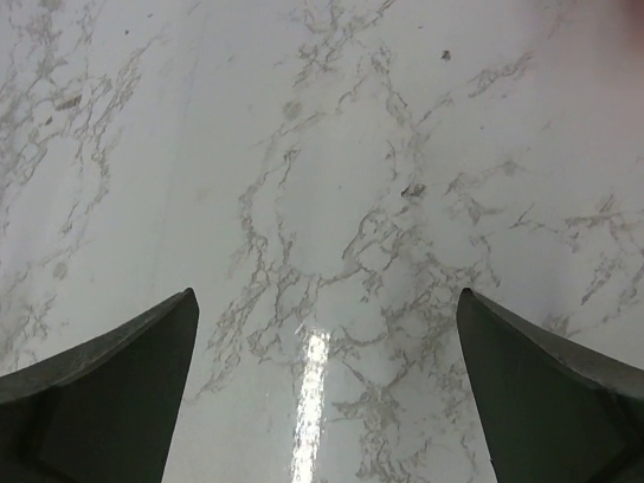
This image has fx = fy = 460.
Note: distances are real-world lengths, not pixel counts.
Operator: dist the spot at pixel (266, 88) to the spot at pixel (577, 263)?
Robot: 8.2in
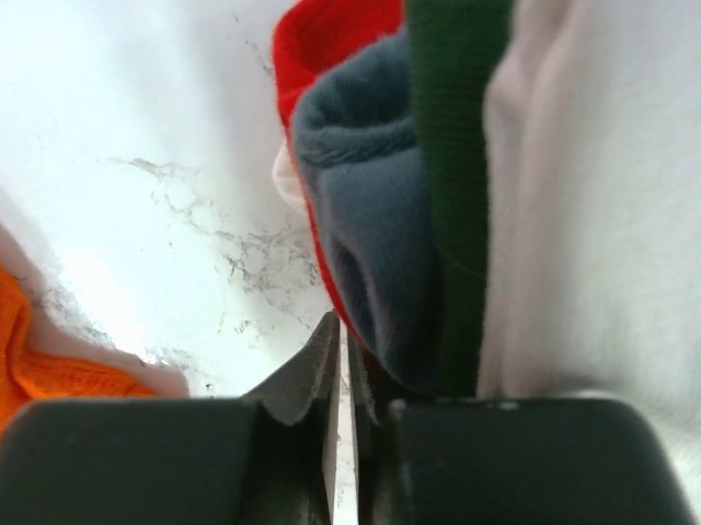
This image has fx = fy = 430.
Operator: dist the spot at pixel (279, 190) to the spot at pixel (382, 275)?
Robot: 3.1in
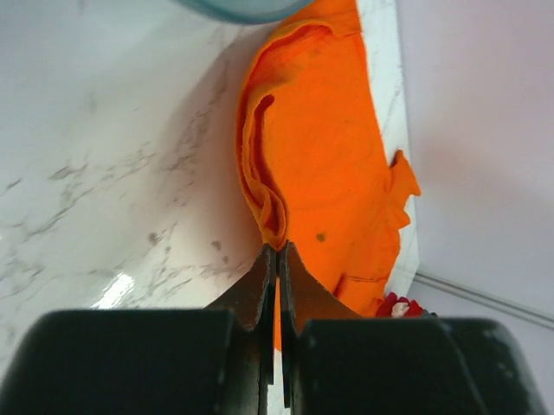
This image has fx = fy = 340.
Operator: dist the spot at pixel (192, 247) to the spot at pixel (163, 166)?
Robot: 2.8in
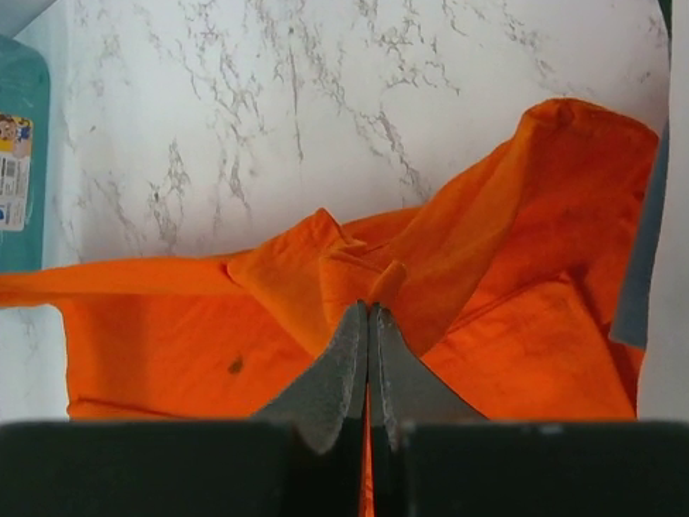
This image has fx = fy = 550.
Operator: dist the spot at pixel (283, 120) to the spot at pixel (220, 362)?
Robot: 7.6in
